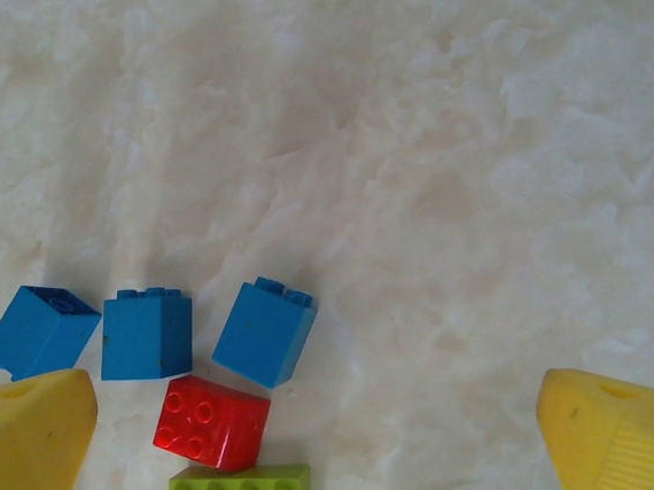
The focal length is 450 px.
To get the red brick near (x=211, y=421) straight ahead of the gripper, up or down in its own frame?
down
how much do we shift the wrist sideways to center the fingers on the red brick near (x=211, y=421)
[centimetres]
left: 4.8 centimetres
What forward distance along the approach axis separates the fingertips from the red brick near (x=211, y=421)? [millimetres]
approximately 79 millimetres
